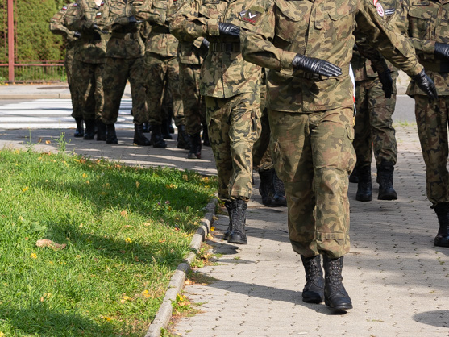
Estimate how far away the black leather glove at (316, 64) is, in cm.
517.6
